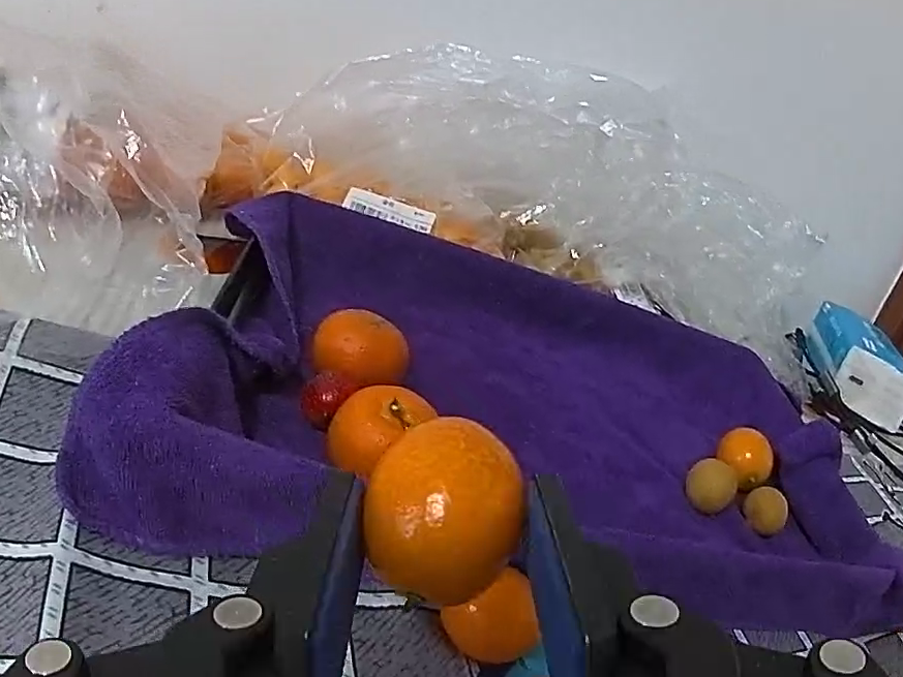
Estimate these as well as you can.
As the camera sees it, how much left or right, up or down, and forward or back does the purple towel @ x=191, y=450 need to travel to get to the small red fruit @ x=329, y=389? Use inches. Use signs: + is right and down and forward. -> (+1.1, -0.4, +2.8)
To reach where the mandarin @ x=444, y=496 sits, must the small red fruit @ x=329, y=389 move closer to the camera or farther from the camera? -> closer
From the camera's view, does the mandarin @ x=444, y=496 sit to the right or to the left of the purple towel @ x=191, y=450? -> right
